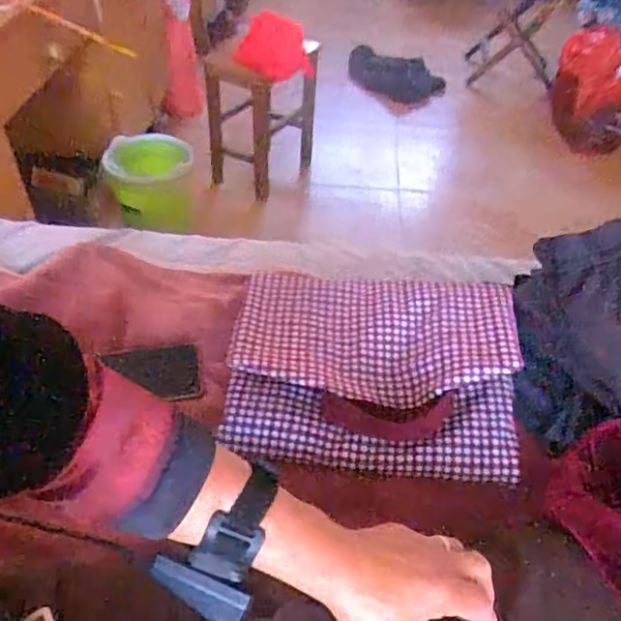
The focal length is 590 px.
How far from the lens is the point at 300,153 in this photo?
2.259 meters

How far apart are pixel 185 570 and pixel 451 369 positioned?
14.34 inches

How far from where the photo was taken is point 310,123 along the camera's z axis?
84.96 inches

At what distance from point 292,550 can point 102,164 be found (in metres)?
1.617

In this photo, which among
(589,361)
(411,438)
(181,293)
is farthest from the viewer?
(181,293)

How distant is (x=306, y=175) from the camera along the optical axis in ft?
7.626

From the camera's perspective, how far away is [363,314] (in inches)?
28.25

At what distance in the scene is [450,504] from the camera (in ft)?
1.963

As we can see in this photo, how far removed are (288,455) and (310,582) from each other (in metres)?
0.261

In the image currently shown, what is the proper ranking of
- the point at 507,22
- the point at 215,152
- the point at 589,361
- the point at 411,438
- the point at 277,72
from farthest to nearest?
the point at 507,22 > the point at 215,152 > the point at 277,72 > the point at 589,361 > the point at 411,438

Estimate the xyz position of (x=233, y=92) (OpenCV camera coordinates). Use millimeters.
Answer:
(-256, -726, 1972)

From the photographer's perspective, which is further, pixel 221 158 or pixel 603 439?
pixel 221 158

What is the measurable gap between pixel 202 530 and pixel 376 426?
294 millimetres

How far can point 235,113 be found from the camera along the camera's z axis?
2.059m

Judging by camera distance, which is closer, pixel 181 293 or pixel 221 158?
pixel 181 293

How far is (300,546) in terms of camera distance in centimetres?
37.1

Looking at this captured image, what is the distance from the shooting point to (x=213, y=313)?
0.809 metres

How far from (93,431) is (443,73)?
264.0 cm

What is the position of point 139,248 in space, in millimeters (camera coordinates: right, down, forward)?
(-263, -96, 914)

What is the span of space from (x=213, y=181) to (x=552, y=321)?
1.795 m

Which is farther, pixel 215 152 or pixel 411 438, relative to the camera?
pixel 215 152

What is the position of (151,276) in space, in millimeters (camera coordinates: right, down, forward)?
(-228, -49, 851)

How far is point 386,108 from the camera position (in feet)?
7.942
